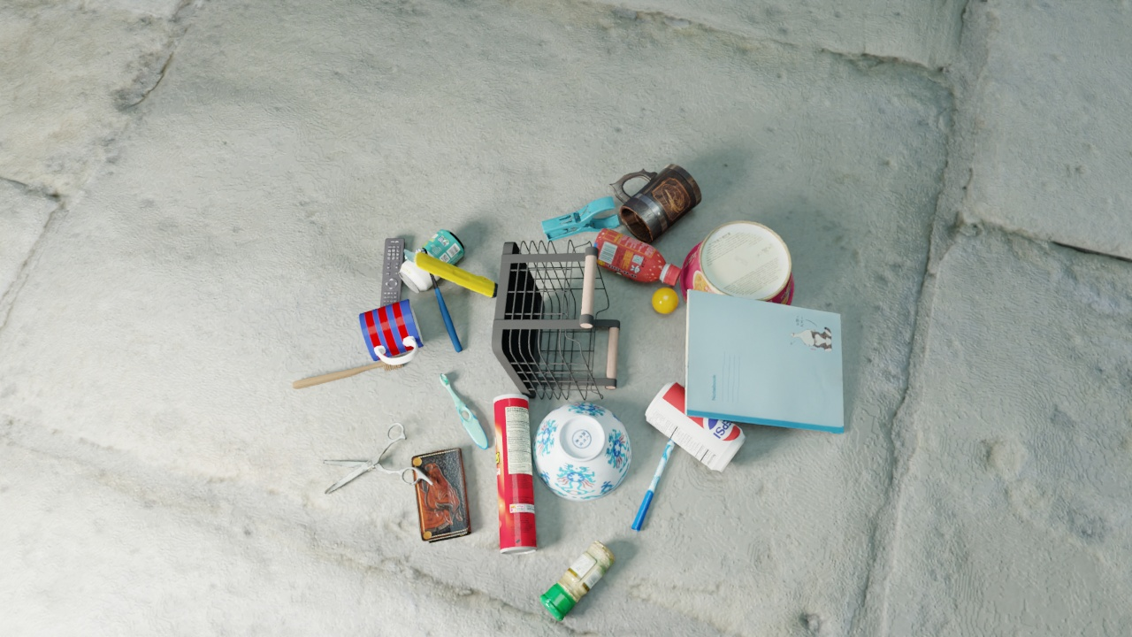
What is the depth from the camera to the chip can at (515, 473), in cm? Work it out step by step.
Edges: (509, 394), (519, 552)
True span parallel to the image plane ≈ 22.0 cm
Span in pixels = sqrt((519 - 509)^2 + (552 - 394)^2) = 158 px
Focal length ≈ 810 px
Distance = focal length * true span / span in pixels = 810 * 22.0 / 158 = 112.8 cm
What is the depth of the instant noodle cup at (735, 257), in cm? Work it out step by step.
Edges: (682, 264), (791, 264)
True span parallel to the image plane ≈ 16.6 cm
Span in pixels = 791 - 682 = 109 px
Distance = focal length * true span / span in pixels = 810 * 16.6 / 109 = 123.4 cm
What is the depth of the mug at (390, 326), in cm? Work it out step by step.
Edges: (364, 340), (418, 325)
True span parallel to the image plane ≈ 8.2 cm
Span in pixels = sqrt((418 - 364)^2 + (340 - 325)^2) = 56 px
Distance = focal length * true span / span in pixels = 810 * 8.2 / 56 = 118.6 cm
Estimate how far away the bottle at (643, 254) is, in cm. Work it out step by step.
Edges: (595, 243), (678, 277)
True span parallel to the image plane ≈ 14.0 cm
Span in pixels = sqrt((678 - 595)^2 + (277 - 243)^2) = 90 px
Distance = focal length * true span / span in pixels = 810 * 14.0 / 90 = 126.0 cm
